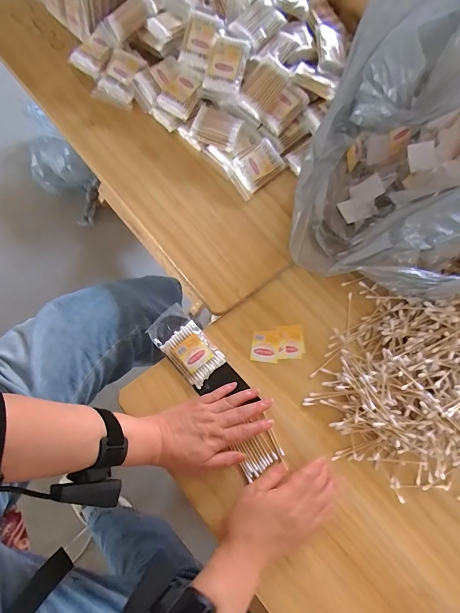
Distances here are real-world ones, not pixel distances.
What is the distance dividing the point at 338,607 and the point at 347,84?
662 millimetres

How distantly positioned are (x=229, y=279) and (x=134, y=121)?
12.38 inches

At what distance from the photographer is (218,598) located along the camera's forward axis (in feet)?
1.040

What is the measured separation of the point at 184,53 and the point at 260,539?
0.685m

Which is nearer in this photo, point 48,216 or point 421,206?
point 421,206

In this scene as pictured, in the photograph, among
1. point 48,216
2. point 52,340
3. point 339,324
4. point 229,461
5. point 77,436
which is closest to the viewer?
point 77,436

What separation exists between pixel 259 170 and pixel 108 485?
491 mm

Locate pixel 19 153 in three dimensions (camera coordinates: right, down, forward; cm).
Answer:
(-62.8, -43.7, 103.8)

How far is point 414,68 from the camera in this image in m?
0.484

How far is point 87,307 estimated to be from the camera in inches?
20.59

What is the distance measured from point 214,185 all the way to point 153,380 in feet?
1.063

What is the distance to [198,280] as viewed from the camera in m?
0.528

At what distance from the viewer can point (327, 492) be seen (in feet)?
1.439

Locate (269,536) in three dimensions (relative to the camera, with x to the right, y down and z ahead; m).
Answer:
(0.042, 0.255, 0.366)

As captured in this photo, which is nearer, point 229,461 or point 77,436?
point 77,436

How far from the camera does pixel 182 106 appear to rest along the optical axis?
1.929 ft

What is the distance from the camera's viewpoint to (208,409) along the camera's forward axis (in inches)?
17.54

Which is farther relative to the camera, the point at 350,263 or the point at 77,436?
the point at 350,263

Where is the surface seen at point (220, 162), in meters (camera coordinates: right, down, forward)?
(-0.021, -0.215, 0.585)

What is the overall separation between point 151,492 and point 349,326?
2.038ft

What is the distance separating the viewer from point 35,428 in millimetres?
279

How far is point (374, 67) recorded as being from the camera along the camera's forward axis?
513mm

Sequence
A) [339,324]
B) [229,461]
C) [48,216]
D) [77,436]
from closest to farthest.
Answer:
[77,436] < [229,461] < [339,324] < [48,216]
